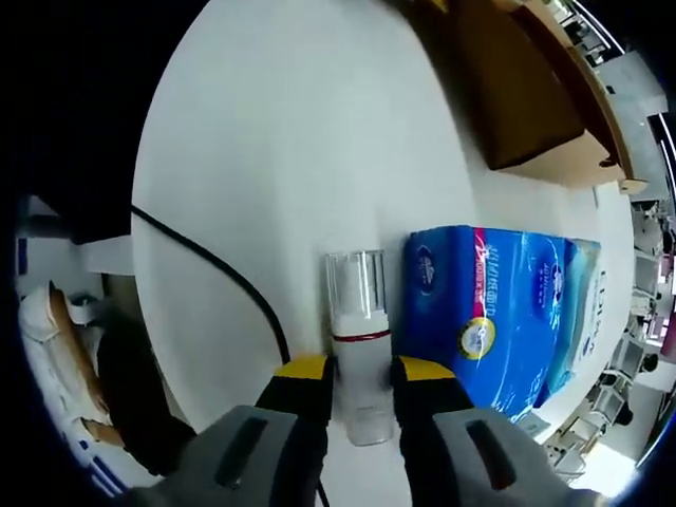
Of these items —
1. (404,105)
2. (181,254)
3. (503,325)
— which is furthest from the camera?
(404,105)

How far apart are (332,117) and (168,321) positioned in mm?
201

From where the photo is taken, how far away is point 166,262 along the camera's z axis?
0.119 metres

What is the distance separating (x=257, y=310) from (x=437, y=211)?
0.485 feet

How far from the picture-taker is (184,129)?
12.7cm

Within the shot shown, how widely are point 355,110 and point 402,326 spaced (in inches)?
6.88

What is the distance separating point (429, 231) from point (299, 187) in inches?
3.51

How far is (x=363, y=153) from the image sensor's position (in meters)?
0.154

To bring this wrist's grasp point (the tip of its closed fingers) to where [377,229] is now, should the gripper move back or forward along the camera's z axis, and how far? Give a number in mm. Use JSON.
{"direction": "forward", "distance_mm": 23}

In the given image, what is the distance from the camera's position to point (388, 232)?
0.152m

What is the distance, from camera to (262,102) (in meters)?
0.142

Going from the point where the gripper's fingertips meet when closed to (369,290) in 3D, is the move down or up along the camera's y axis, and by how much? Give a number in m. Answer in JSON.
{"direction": "up", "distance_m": 0.039}

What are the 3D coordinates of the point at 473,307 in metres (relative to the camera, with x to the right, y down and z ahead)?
(0.058, 0.024, 0.095)

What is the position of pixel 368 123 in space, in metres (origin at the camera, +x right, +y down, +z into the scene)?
(0.012, -0.111, 0.158)

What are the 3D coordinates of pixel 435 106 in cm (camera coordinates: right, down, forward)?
(8.3, -15.4, 17.5)

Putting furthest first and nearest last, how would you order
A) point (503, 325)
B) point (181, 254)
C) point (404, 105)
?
point (404, 105), point (181, 254), point (503, 325)

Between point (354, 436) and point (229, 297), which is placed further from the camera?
point (229, 297)

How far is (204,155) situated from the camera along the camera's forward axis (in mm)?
130

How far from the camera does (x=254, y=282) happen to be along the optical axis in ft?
0.432

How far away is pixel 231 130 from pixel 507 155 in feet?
0.744

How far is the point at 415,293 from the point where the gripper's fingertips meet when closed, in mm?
43

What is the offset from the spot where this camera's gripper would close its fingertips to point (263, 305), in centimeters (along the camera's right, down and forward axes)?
(-6.9, -2.5, 0.4)

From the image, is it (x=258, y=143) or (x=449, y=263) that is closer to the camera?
(x=449, y=263)

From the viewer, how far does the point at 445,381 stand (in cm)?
7.8

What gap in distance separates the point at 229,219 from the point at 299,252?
0.179ft

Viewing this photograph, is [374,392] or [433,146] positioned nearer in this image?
[374,392]

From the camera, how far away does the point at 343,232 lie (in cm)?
14.6
